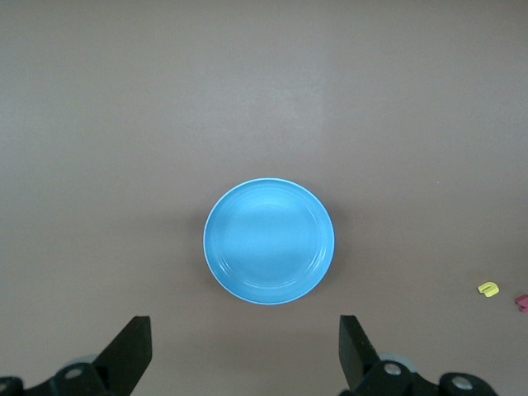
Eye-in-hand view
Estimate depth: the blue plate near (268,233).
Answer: Depth: 503 mm.
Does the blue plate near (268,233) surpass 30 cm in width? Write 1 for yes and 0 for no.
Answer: 0
